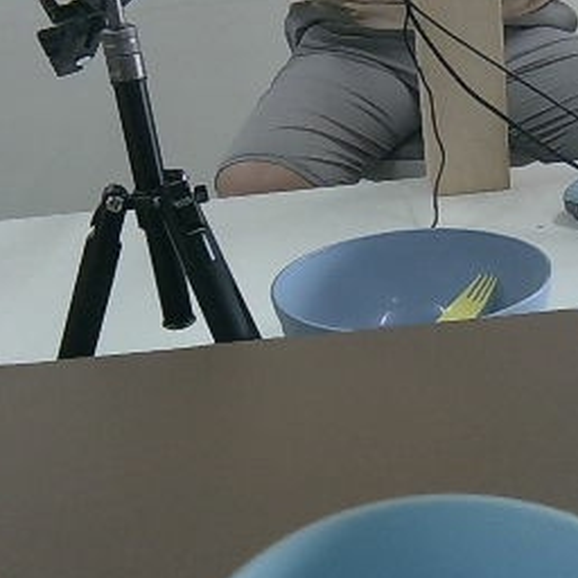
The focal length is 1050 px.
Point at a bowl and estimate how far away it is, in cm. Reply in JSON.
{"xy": [393, 278], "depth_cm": 80.8}
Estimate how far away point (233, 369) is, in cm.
60.7
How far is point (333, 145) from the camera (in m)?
1.400
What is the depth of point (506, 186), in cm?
120.3
